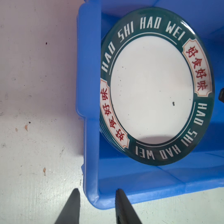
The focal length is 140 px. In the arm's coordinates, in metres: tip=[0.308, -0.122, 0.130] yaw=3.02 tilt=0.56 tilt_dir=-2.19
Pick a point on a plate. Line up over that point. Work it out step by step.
Plate: at (151, 90)
Spot straight below the gripper: (87, 183)
Error right in the image: about 0.112 m
Error up in the image: about 0.094 m
Image right, in the arm's axes = (cos(yaw), sin(yaw)) = (cos(3.02), sin(3.02)) = (-0.993, 0.121)
Image up, in the arm's axes = (-sin(yaw), cos(yaw)) = (-0.121, -0.993)
Move = error right * image right + error up * image up = 0.112 * (-0.993, 0.121) + 0.094 * (-0.121, -0.993) = (-0.123, -0.080) m
New position = tip + move = (0.308, -0.122) + (-0.123, -0.080) = (0.185, -0.202) m
Distance to move = sqrt((-0.123)^2 + (-0.080)^2) = 0.147 m
Lined up before moving (within 0.02 m)? 0.147 >= 0.02, so no
